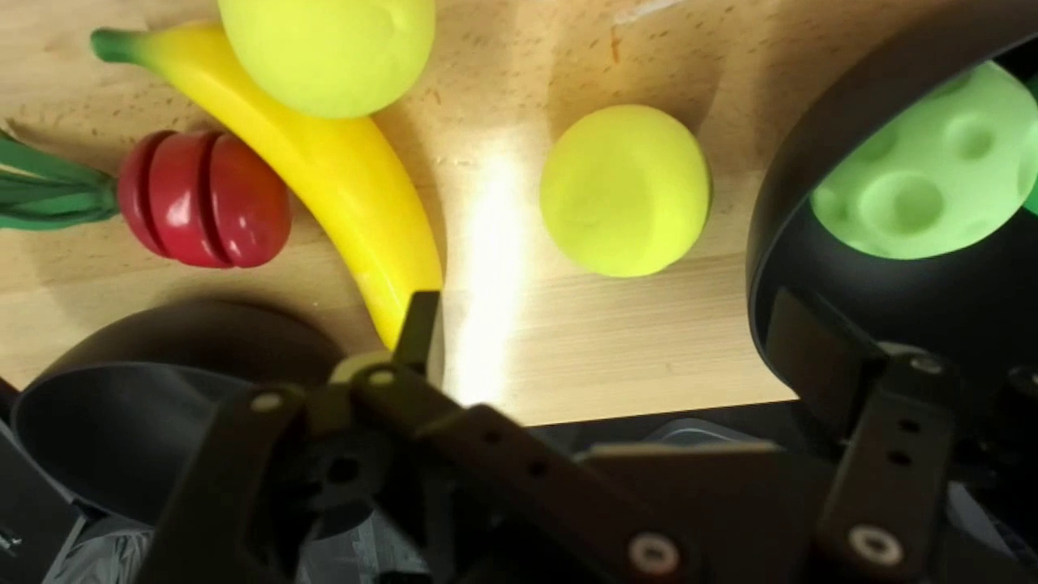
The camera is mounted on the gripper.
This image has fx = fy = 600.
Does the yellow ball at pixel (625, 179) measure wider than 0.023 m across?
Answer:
yes
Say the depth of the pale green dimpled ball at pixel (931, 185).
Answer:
around 0.181 m
